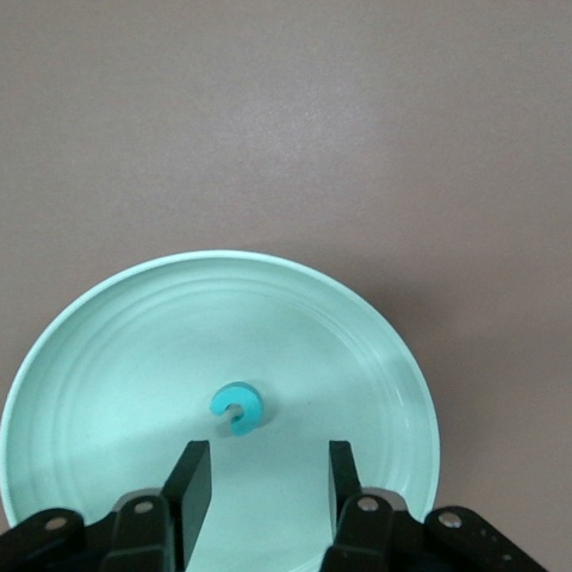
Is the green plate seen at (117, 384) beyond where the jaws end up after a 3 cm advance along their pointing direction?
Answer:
Yes.
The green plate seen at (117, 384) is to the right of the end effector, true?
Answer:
No.
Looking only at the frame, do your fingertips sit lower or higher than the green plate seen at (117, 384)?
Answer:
Lower.
